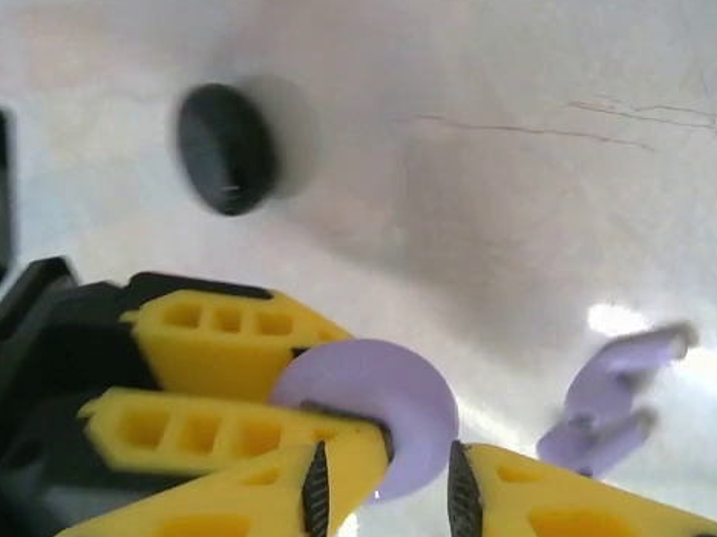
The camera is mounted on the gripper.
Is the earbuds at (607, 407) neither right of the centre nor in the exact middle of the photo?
No.
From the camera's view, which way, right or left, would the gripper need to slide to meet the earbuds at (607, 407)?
Right.
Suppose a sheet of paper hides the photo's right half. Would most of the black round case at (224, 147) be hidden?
No.
